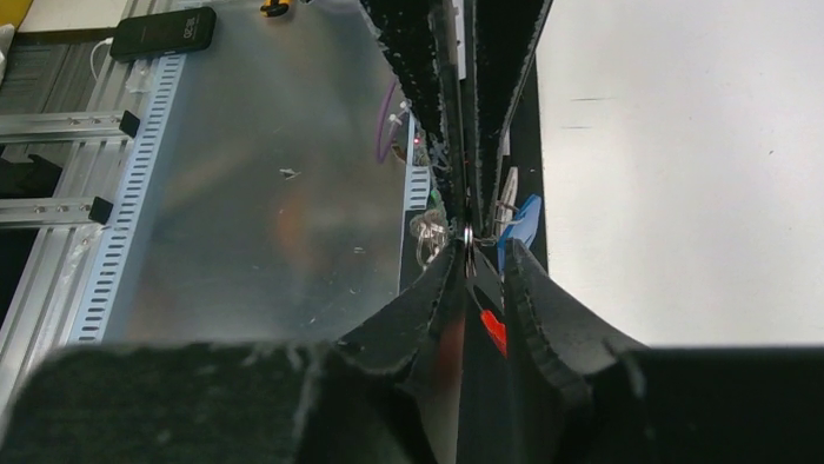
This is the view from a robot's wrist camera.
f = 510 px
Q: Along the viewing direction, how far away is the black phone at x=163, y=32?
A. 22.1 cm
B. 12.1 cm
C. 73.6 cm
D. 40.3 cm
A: C
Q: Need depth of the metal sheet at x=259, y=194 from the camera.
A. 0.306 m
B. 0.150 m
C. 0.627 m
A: C
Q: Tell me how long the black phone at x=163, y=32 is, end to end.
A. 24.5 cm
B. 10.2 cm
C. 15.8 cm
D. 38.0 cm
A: C
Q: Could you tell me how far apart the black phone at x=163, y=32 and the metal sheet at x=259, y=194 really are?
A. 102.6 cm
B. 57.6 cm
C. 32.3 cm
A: C
